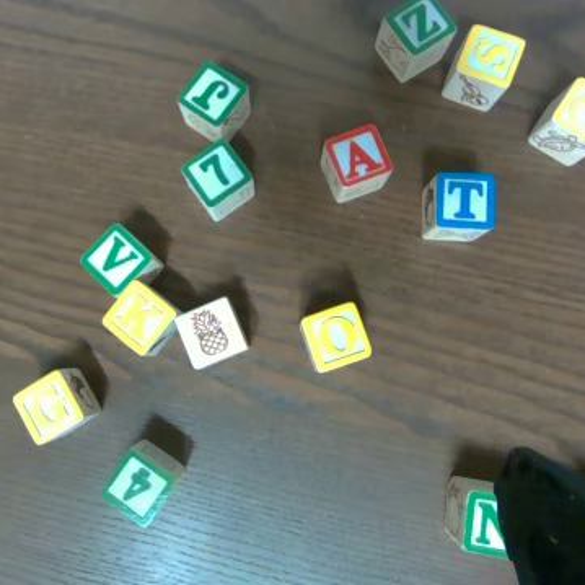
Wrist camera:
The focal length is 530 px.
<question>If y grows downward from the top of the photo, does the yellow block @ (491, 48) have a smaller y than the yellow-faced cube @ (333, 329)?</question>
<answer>Yes.</answer>
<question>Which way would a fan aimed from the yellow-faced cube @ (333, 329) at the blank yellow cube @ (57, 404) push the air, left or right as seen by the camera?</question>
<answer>Left.</answer>
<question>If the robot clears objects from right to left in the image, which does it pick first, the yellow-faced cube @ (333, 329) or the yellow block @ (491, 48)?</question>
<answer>The yellow block.</answer>
